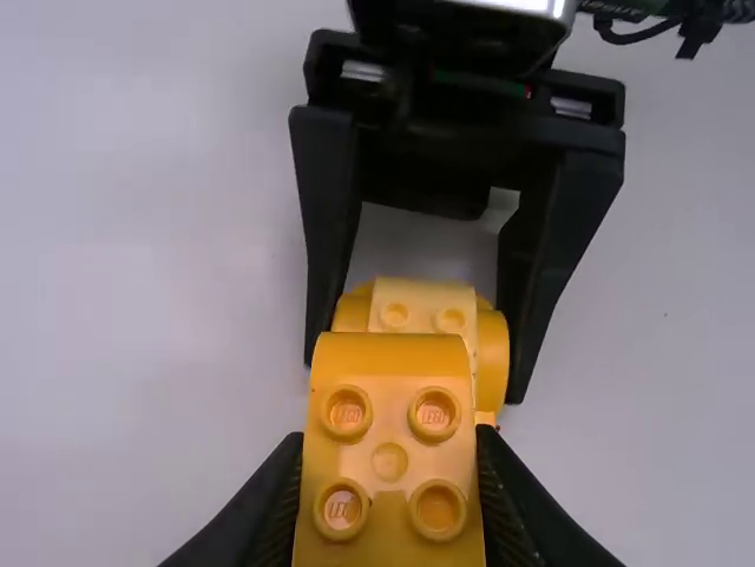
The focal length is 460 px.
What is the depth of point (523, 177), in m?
0.154
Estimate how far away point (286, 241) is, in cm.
19.5
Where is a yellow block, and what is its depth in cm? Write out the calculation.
Pixel: (389, 473)
Edges: (303, 449), (474, 449)
Span in pixels = 474 - 303 = 171 px
Real span ≈ 3.1 cm
Depth = focal length · real span / span in pixels = 460 · 3.1 / 171 = 8.3 cm
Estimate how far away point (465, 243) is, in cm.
19.8
